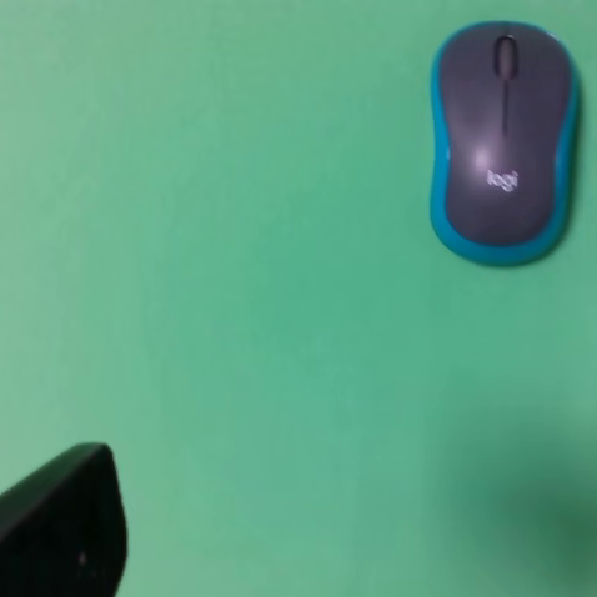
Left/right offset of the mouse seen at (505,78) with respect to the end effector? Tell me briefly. Roughly 1.5 inches to the right.
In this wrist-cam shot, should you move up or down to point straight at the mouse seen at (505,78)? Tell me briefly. Up, as the camera sees it.
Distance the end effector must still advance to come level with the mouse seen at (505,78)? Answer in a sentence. It's 8.0 inches.
